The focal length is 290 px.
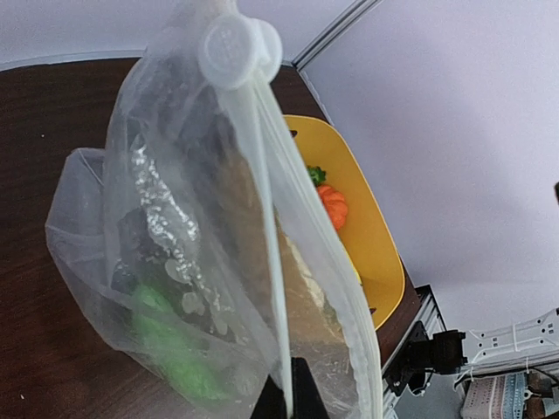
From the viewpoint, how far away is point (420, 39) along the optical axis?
1.774ft

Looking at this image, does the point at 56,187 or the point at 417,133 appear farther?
the point at 417,133

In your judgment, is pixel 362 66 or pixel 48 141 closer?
pixel 48 141

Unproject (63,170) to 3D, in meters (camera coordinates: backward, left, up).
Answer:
(-0.284, 0.272, 0.058)

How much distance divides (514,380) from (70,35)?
4.199ft

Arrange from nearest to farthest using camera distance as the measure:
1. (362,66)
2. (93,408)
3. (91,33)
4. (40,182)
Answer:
(93,408)
(40,182)
(91,33)
(362,66)

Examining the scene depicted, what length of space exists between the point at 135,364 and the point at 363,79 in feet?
2.402

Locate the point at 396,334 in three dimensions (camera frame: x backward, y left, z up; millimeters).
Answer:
(-566, -235, -249)

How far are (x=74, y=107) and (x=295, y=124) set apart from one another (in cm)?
32.8

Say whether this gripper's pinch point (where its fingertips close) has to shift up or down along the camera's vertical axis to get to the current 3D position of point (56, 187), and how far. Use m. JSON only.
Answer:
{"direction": "up", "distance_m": 0.090}

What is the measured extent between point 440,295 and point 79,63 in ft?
3.037

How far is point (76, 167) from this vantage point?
11.17 inches

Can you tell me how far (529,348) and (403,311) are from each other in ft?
1.009

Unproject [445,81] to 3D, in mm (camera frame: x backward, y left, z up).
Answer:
(-539, -352, 303)

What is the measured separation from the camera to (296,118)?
0.415 metres

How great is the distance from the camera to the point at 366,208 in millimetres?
467

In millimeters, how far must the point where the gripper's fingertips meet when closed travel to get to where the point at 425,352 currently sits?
551

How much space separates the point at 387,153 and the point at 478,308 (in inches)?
18.39

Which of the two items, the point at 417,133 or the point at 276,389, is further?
the point at 417,133

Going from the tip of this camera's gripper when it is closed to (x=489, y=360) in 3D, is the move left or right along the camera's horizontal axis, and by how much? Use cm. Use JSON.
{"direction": "right", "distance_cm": 35.6}

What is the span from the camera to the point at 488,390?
61.0 cm

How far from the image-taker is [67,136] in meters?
0.299

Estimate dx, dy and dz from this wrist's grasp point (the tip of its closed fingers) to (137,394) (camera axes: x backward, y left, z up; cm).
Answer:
(-16.0, 16.4, -13.9)

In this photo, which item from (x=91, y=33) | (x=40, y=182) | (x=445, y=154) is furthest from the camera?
(x=445, y=154)

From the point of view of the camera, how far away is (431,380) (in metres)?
0.586

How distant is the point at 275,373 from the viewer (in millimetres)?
78

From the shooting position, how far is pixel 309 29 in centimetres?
62.0
